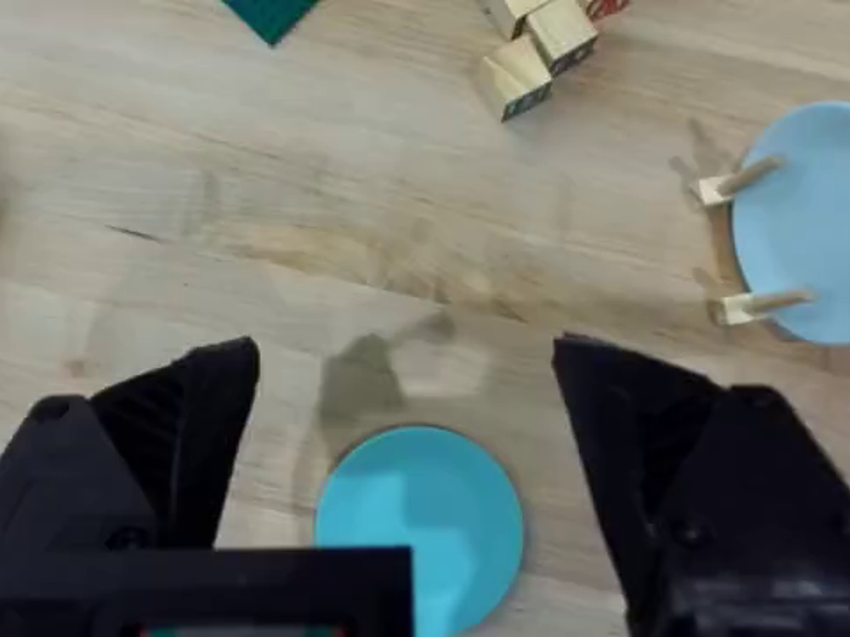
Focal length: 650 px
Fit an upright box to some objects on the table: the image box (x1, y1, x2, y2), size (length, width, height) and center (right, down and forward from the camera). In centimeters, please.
1. wooden block: [475, 34, 552, 120]; [3.3, 3.2, 3.1]; [4.9, -13.3, 36.8] cm

